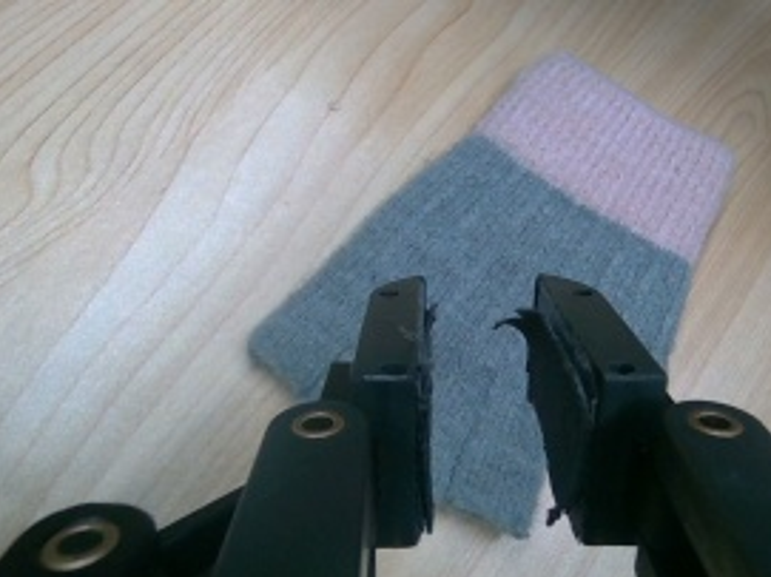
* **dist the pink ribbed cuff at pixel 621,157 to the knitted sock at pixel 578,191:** 2.6 cm
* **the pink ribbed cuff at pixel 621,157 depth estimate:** 22.5 cm
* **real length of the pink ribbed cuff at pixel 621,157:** 8.9 cm
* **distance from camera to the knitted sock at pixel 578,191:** 21.4 cm
